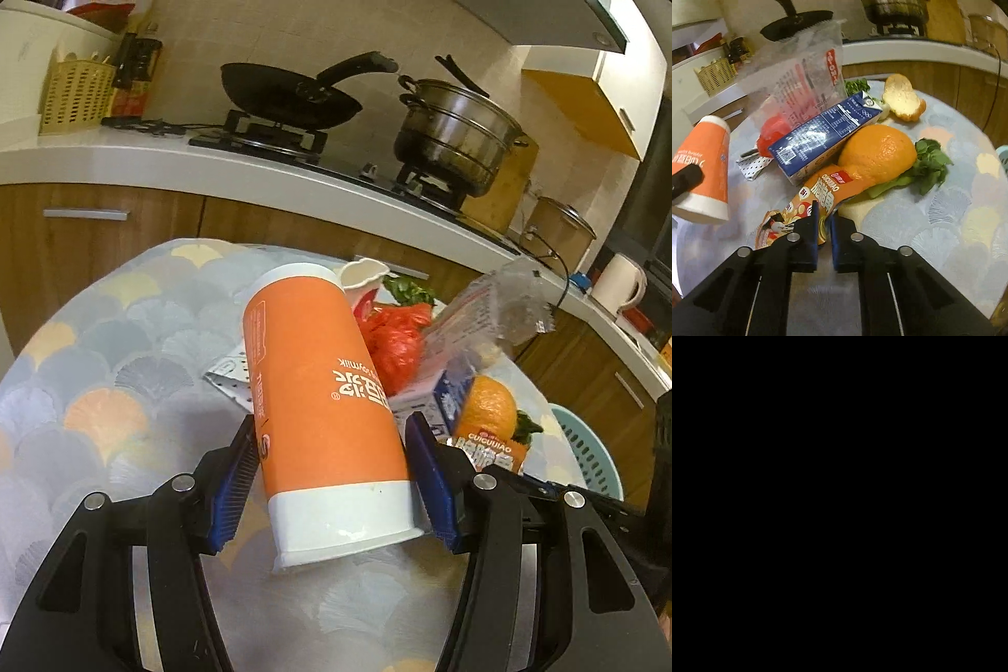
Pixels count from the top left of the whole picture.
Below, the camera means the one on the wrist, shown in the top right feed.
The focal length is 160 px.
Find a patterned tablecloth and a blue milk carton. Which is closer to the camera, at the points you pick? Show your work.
Patterned tablecloth: at (954, 220), depth ≈ 11.0 cm
Blue milk carton: at (825, 135), depth ≈ 15.4 cm
Compare the depths: 11.0 < 15.4
Closer: patterned tablecloth
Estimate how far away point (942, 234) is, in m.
0.107
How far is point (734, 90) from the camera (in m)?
0.390
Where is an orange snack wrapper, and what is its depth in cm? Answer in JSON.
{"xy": [834, 185], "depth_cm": 12.8}
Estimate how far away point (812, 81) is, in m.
0.140
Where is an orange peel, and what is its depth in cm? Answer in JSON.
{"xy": [877, 155], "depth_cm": 13.6}
